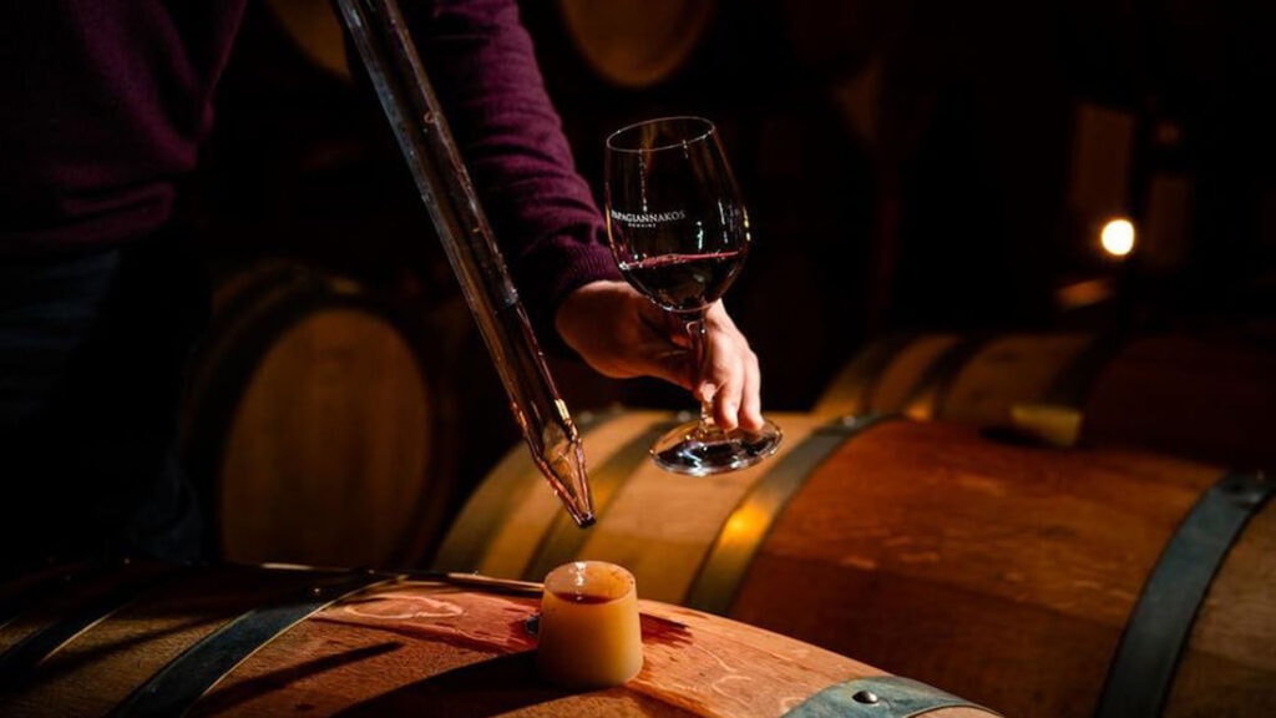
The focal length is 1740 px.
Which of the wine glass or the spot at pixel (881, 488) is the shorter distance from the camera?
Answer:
The wine glass
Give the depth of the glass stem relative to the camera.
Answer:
About 40.2 inches
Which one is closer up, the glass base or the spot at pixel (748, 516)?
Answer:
The glass base
